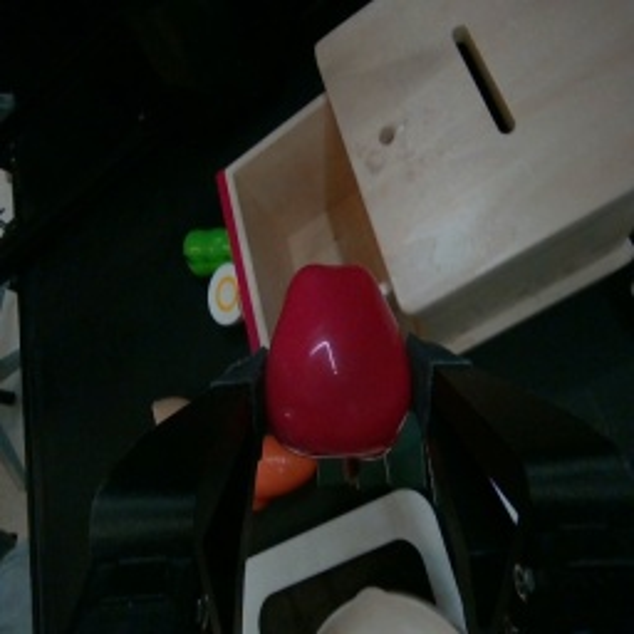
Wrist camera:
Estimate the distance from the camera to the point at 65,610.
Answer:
35.0cm
